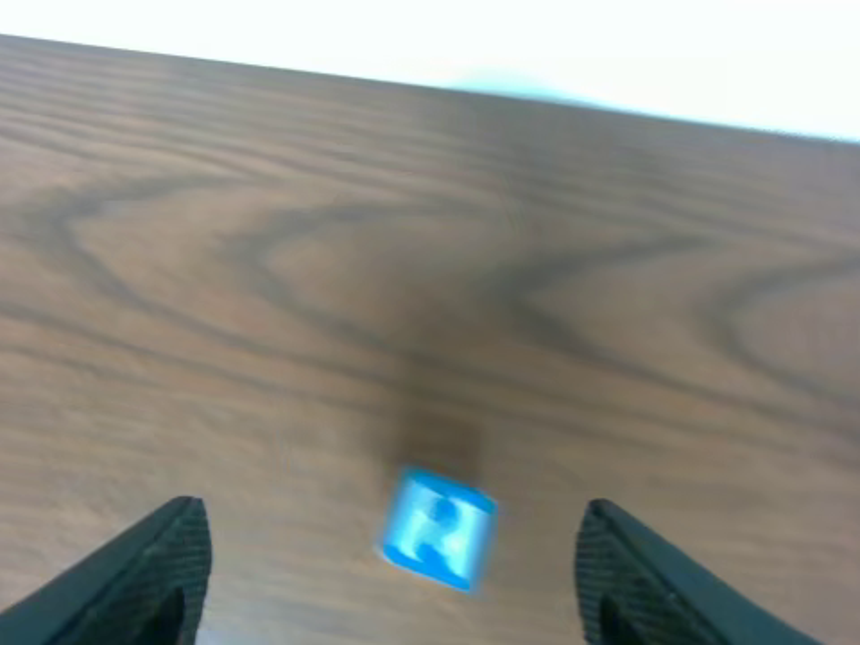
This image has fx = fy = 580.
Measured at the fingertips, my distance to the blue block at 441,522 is 10 cm.
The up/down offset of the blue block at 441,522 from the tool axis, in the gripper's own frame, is 7 cm down.
